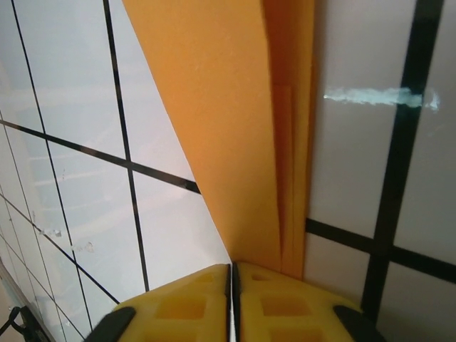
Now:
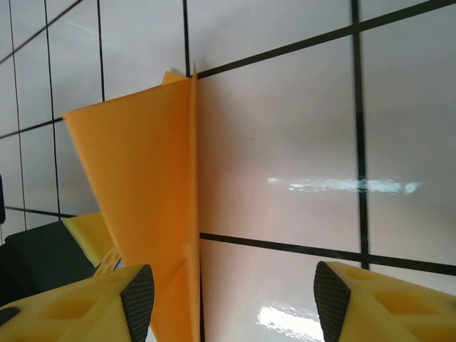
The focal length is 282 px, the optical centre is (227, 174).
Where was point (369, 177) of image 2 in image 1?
[433, 79]
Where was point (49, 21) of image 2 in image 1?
out of view
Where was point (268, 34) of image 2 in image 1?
out of view
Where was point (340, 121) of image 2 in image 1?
out of view
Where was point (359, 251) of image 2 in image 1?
[372, 235]
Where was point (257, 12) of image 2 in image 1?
out of view
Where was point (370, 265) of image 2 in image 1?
[390, 264]
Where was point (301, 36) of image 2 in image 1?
out of view
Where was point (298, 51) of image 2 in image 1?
out of view
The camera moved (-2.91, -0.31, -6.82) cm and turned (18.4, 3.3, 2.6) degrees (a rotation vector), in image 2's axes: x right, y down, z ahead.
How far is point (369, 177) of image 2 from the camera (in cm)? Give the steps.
Same point in image 1: (433, 79)
Lens distortion: small
Without the rotation = (433, 79) rotated by (-18.4, -3.3, -2.6) degrees = (397, 167)
Disparity in x = 397 - 369 = 28 px
Pixels from centre = 397 - 227 = 170 px
Depth = (focal length * move right - pixels from centre * move ahead) / disparity = (282 * (-2.91) - 170 * (-6.82)) / 28 = (-820.62 - (-1159.4)) / 28 = 338.78 / 28 = 12.1 cm
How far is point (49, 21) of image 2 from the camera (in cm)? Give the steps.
Same point in image 1: out of view, so can't triangulate
Estimated depth ≈ 29.0 cm
